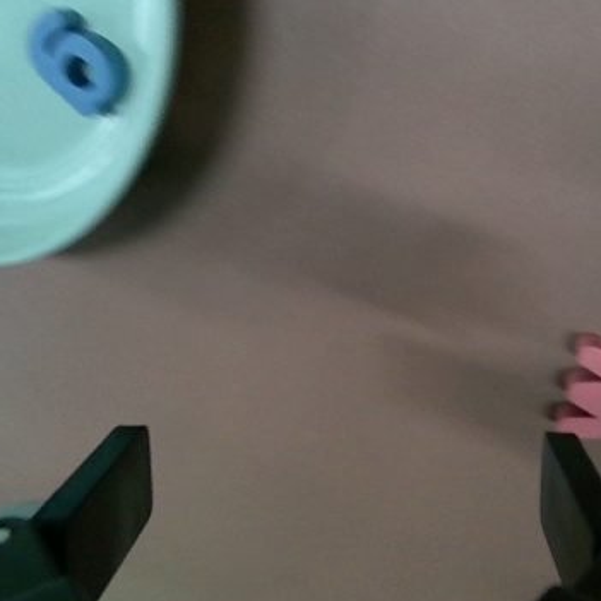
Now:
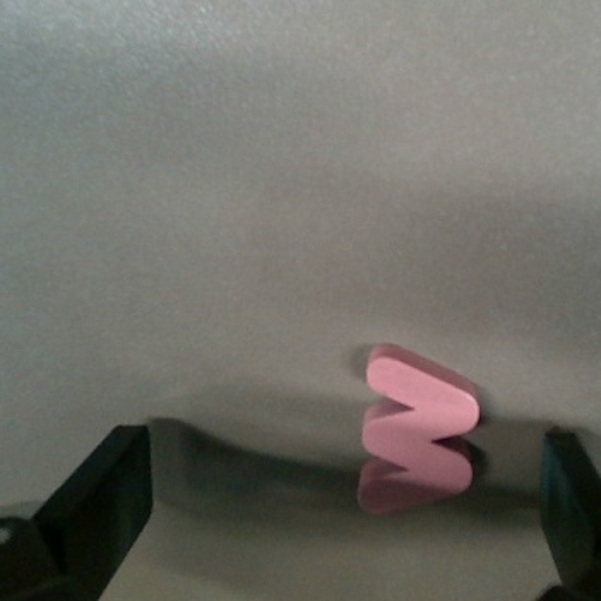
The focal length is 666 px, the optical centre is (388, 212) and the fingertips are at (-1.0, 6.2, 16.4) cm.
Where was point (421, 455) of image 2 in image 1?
out of view
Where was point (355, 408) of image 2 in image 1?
[564, 369]
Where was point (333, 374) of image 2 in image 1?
[553, 347]
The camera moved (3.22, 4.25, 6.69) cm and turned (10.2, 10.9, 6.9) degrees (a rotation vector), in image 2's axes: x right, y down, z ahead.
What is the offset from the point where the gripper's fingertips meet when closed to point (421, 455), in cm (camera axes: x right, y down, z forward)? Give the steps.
Same point in image 1: out of view, so can't triangulate
Estimated depth ≈ 14.1 cm
Right of the camera = (x - centre x) * depth / focal length = (421 - 388) * 14.1 / 666 = 0.7 cm
Down from the camera = (y - centre y) * depth / focal length = (455 - 212) * 14.1 / 666 = 5.1 cm
Offset = (right, down, depth) - fingertips = (0.7, 5.1, 14.1) - (-1.0, 6.2, 16.4) = (1.7, -1.1, -2.3) cm
Between the fingers? maybe
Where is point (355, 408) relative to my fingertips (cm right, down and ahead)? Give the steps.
Same point in image 1: (564, 369)
Lens distortion: small
Corrected for the turn = (564, 369) rotated by (-10.2, -10.9, -6.9) degrees = (465, 477)
Disparity in x = 465 - 355 = 110 px
Pixels from centre = 465 - 388 = 77 px
Depth = (focal length * move right - pixels from centre * move ahead) / disparity = (666 * 3.22 - 77 * 6.69) / 110 = (2144.52 - 515.13) / 110 = 1629.39 / 110 = 14.8 cm
Right of the camera = (x - centre x) * depth / focal length = (355 - 388) * 14.8 / 666 = -0.7 cm
Down from the camera = (y - centre y) * depth / focal length = (408 - 212) * 14.8 / 666 = 4.4 cm
Offset = (right, down, depth) - fingertips = (-0.7, 4.4, 14.8) - (-1.0, 6.2, 16.4) = (0.3, -1.8, -1.6) cm
Between the fingers? no
